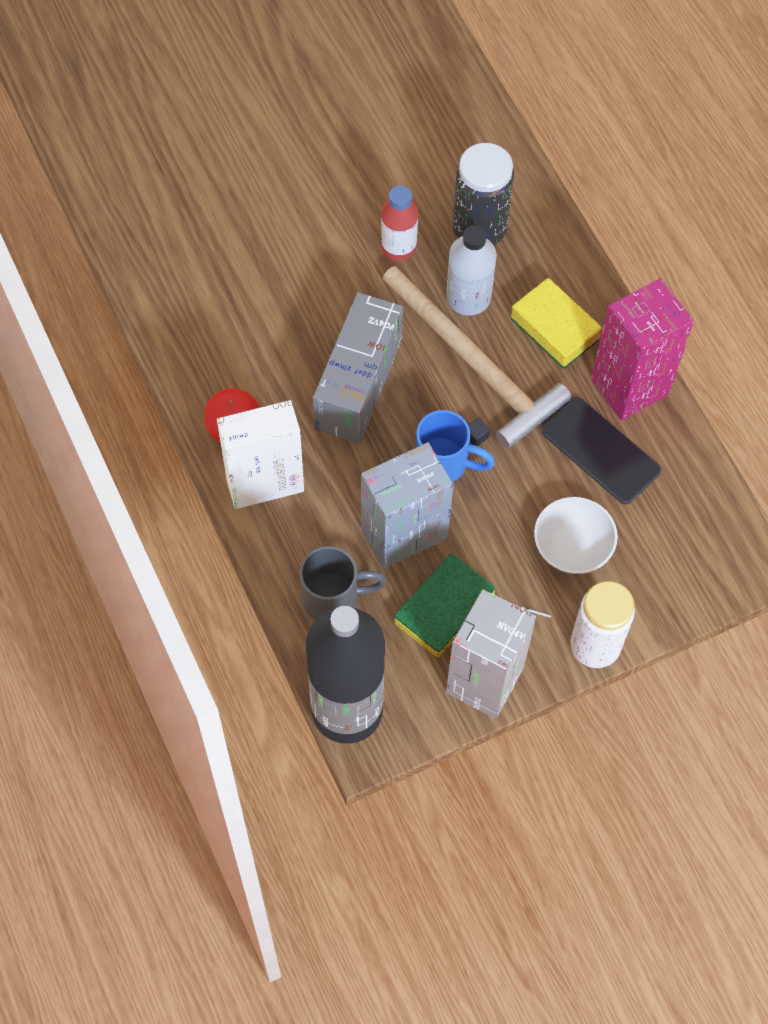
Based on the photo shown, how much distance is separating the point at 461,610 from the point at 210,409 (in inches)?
16.29

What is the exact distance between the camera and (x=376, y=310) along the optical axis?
2.341m

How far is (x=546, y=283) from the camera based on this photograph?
2.425m

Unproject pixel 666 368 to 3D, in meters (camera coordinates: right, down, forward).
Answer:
(0.361, -0.183, 2.309)

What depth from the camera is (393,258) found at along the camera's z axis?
247.5 centimetres

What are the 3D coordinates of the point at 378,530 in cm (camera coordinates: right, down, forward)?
(-0.7, 2.3, 221.7)

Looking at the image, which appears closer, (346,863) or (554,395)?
(554,395)

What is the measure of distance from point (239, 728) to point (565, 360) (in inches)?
40.08

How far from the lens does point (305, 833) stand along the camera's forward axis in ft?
9.867

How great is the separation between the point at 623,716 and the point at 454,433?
0.937m

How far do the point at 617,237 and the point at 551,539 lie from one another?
133.6 centimetres

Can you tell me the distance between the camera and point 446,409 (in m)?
2.385

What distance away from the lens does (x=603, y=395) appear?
7.845 ft

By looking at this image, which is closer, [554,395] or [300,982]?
[554,395]

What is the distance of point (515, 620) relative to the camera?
6.785 ft

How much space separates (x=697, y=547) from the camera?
2.308 m

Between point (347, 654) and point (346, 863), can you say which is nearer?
point (347, 654)
